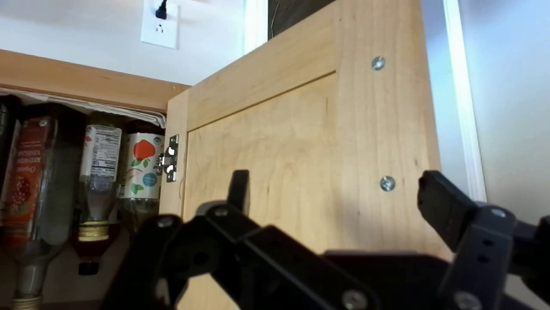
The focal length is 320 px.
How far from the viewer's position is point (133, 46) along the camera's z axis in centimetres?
73.3

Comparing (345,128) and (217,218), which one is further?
(345,128)

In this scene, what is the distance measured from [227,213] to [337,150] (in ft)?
0.374

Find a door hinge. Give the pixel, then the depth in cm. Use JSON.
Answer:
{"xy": [171, 158], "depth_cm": 39.5}

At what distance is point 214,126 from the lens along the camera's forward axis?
0.331 m

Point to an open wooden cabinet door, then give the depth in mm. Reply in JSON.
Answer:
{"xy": [275, 141], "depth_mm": 258}

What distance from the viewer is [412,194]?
0.168 meters

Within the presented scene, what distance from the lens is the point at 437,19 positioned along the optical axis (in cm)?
145.5

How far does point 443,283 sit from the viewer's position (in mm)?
74

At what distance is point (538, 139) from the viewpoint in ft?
3.858

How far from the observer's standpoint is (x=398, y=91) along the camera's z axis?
18.4cm

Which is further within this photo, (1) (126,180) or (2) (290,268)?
(1) (126,180)

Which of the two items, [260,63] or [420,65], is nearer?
[420,65]

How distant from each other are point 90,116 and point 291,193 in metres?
0.341

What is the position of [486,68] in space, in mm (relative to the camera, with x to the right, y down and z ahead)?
(896, -374, 1352)

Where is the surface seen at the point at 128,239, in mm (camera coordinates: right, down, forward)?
(-288, 163, 613)

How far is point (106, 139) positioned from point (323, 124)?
0.337m

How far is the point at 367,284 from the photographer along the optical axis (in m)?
0.082

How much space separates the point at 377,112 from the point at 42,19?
76.1 centimetres
